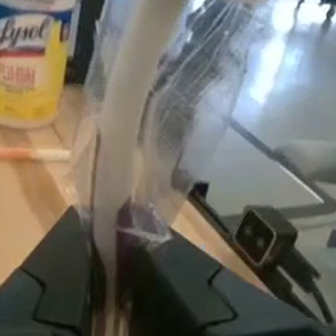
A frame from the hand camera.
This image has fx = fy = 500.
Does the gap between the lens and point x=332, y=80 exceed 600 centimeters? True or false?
false
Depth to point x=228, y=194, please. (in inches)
90.6 inches
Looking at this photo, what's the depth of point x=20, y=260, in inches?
17.1 inches
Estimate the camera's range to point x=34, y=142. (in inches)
23.9 inches
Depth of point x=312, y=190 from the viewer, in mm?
2497 millimeters
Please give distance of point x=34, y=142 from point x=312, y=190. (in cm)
206.2 centimeters
